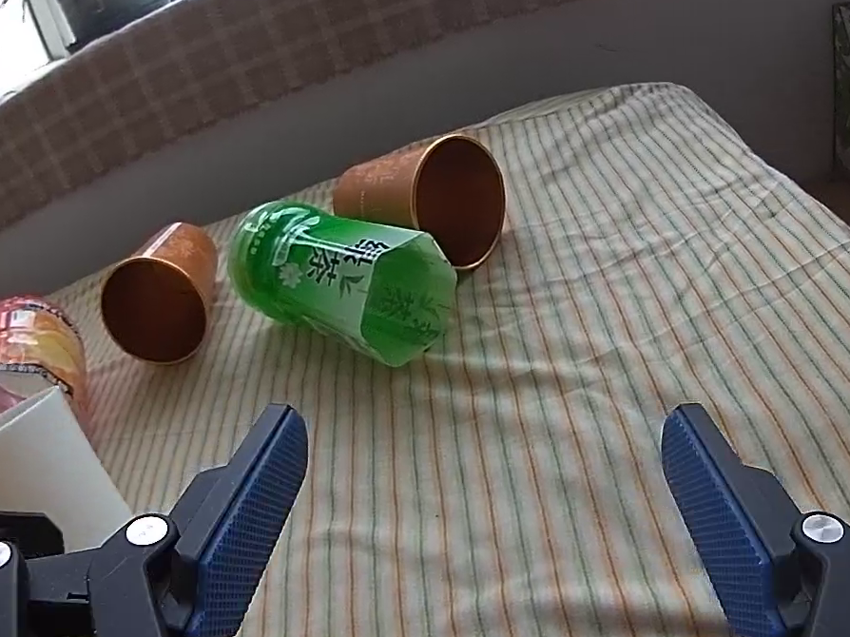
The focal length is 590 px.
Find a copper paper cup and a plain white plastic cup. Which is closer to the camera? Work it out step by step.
Copper paper cup: pixel (446, 188), depth ≈ 34.4 cm
Plain white plastic cup: pixel (28, 458), depth ≈ 13.4 cm
Depths: 13.4 < 34.4
Answer: plain white plastic cup
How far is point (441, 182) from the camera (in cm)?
34.3
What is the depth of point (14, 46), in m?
0.878
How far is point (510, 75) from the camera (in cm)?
56.8
